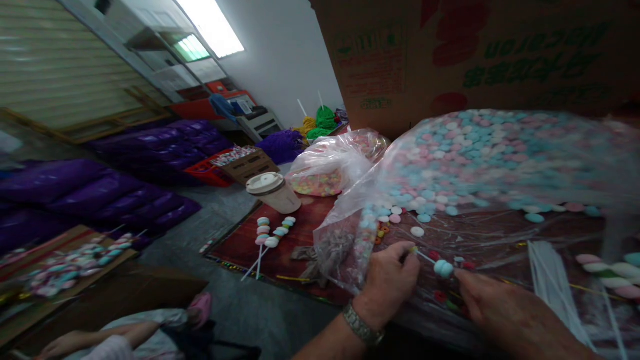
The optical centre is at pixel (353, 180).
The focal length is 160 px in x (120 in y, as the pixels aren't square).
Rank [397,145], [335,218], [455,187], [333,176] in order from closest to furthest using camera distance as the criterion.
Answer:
[335,218] → [455,187] → [397,145] → [333,176]

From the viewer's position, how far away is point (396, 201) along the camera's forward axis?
1.270ft

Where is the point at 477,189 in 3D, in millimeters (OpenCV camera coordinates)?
(295, 29, 381)

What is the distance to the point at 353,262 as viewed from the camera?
30.6 centimetres

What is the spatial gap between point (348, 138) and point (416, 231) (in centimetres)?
45.5

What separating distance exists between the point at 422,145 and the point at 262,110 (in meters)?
2.503

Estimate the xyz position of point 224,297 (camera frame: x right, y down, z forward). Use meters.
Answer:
(-0.682, 0.823, 0.846)

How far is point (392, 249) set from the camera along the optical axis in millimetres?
243

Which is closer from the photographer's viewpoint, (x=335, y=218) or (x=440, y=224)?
(x=335, y=218)

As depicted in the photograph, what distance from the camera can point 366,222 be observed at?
36.9 centimetres

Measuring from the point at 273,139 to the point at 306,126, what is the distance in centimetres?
46.4

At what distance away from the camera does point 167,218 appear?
1.299 m

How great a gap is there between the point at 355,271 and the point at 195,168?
2.329 meters

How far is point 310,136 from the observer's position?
5.847 feet

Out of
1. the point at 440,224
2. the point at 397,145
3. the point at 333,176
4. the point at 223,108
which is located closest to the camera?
the point at 440,224

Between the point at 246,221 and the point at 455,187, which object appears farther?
the point at 246,221

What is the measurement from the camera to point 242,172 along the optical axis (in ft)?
5.170

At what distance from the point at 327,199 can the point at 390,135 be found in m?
0.416

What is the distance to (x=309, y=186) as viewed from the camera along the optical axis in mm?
513

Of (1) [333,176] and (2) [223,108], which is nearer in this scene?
(1) [333,176]

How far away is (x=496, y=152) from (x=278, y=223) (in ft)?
1.967

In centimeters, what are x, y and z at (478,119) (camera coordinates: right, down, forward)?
(32.4, -20.7, 41.5)

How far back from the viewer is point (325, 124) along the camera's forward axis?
177.0cm
